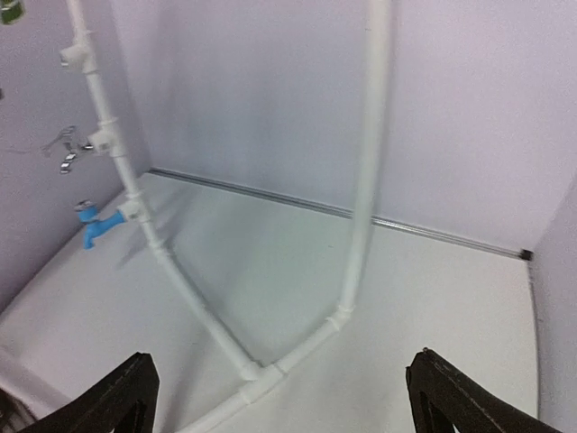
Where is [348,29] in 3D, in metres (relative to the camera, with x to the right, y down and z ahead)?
(0.123, -0.348, 0.496)

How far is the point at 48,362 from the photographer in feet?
1.46

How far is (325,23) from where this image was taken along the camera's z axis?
0.50 m

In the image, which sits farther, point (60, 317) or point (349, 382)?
point (60, 317)

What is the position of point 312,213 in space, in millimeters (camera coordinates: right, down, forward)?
(73, -9, 740)

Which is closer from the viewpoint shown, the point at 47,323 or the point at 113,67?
the point at 47,323

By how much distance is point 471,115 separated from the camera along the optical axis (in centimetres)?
49.6

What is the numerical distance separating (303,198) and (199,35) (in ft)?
1.57

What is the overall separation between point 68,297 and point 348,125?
0.72m

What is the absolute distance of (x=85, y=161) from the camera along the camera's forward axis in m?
0.73

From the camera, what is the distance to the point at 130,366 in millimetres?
76

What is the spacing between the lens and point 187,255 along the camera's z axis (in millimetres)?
653

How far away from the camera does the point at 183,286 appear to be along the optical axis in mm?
580

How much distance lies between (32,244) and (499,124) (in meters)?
1.09

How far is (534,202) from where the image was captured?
1.740 feet

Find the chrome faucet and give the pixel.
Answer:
(65, 153)

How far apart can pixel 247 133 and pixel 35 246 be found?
0.63 metres

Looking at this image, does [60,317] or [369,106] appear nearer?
[369,106]
